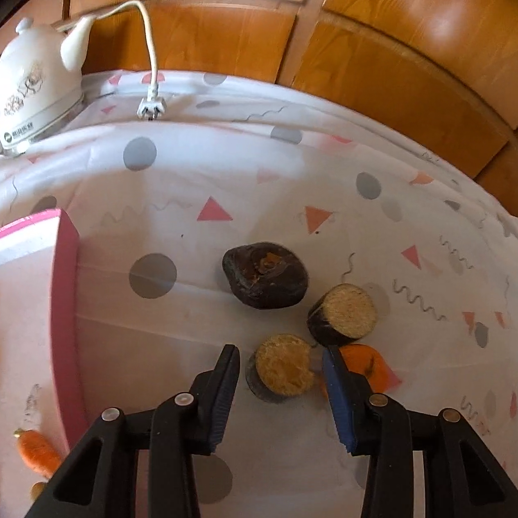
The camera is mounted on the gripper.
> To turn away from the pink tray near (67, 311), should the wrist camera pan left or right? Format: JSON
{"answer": "right"}
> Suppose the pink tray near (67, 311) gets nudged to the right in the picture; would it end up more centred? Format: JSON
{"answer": "yes"}
